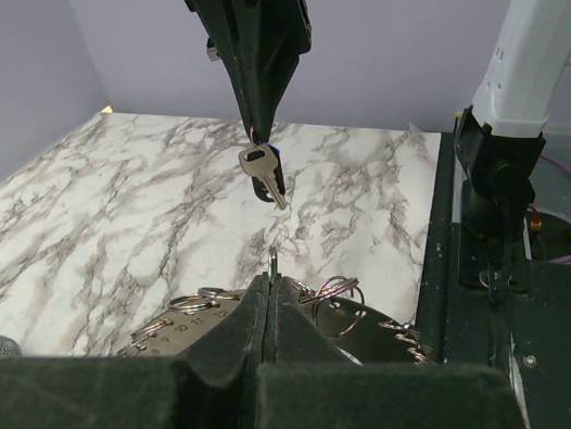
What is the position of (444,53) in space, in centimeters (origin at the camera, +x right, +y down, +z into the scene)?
(25.9, -26.1, 69.7)

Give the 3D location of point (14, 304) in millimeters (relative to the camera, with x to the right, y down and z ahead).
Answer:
(-324, 108, 503)

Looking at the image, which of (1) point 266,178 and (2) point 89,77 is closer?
(1) point 266,178

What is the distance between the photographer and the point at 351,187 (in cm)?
62.2

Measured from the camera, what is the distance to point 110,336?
1.485ft

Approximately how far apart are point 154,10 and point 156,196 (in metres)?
0.38

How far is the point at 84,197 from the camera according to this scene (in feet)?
2.21

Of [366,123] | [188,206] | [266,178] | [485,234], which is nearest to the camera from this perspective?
[266,178]

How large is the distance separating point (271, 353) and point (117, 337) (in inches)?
16.62

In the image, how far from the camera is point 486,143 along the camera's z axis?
41.4 centimetres

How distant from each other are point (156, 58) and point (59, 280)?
0.52 m

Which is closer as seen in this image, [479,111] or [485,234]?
[479,111]

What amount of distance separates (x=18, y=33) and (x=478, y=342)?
861mm

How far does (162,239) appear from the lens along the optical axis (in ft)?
1.87

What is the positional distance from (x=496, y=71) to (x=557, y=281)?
23.0 cm

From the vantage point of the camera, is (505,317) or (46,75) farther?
(46,75)

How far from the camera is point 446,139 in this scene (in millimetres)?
702

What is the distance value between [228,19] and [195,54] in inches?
24.49

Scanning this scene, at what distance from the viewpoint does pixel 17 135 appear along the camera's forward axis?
0.77 m

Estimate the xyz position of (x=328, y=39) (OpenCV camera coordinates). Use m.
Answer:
(0.074, -0.299, 0.739)

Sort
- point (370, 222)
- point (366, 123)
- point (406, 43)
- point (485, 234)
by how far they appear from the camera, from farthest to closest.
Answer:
point (366, 123) > point (406, 43) > point (370, 222) > point (485, 234)

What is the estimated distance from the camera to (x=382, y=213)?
1.861ft

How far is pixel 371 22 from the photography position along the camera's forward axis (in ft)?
2.30
